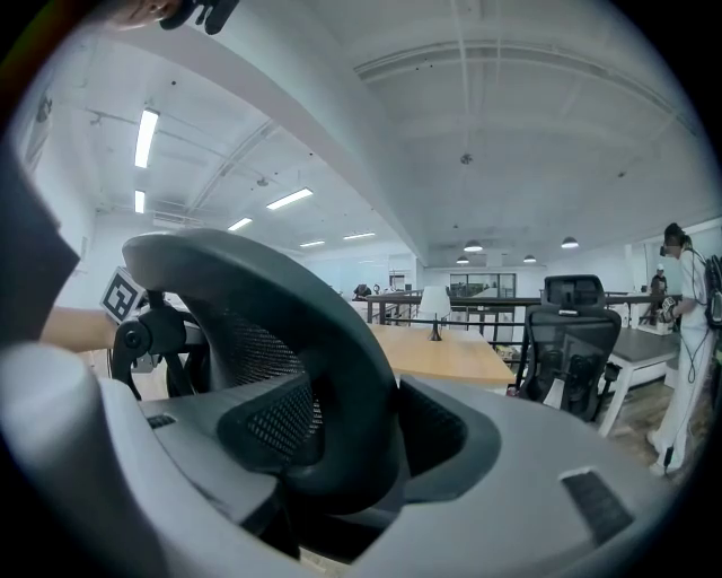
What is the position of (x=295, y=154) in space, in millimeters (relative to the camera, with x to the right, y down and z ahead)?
(-1153, -2349, 2419)

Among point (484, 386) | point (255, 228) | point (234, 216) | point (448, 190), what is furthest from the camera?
point (255, 228)

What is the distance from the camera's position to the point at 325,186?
3.569 meters

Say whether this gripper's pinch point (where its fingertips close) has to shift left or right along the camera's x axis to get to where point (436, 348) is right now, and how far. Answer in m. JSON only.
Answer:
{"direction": "right", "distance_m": 0.442}

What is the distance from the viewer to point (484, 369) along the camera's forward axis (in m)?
0.576

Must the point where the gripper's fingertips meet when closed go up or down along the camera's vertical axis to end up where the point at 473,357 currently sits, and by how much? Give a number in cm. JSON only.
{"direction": "down", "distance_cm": 29.6}

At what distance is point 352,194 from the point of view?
155.69 inches

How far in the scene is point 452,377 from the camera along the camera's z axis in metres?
0.573

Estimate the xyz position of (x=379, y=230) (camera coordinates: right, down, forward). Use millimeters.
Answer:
(650, -1944, 5613)

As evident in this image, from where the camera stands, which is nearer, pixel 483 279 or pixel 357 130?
pixel 357 130

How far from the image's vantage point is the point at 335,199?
13.637 feet

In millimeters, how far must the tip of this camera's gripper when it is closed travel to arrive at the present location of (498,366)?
823

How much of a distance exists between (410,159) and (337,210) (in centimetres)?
271.9

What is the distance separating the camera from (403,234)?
10.064 feet

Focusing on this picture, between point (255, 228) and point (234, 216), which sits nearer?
point (234, 216)

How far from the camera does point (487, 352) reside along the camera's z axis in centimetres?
75.0

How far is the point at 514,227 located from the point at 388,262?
14.263 ft

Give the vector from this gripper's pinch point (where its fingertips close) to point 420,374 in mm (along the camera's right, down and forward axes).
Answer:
(253, 305, 529)

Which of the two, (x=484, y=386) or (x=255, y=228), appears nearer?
(x=484, y=386)

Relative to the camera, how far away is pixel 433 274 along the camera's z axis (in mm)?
5922

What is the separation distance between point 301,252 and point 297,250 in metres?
0.197

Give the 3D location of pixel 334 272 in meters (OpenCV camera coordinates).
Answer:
(-0.928, -0.532, 5.948)

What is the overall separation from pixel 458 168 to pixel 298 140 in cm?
288.9

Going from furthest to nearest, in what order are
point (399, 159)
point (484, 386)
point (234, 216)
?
point (234, 216) → point (399, 159) → point (484, 386)

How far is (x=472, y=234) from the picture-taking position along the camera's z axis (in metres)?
5.038

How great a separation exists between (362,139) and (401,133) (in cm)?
125.0

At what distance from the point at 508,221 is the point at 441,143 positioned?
370.4cm
